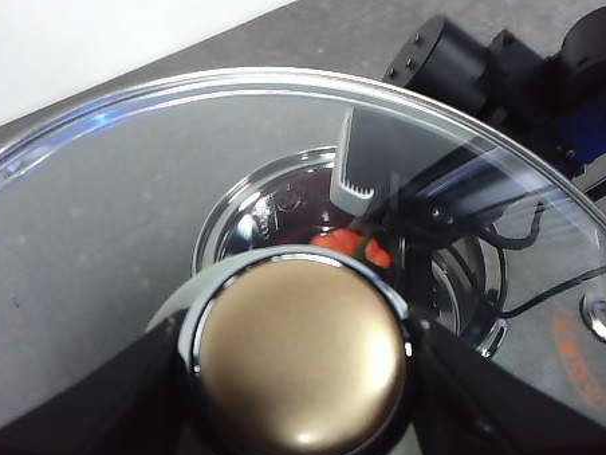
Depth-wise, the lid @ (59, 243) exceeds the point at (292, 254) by 2.6 inches.
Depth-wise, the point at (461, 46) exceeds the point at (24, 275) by 6.5 inches.
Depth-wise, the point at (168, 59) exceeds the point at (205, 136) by 27.7 inches.
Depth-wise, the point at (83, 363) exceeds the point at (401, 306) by 2.4 inches.
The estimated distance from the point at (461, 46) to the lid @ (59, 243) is 10.0 inches.
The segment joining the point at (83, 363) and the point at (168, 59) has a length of 31.3 inches.
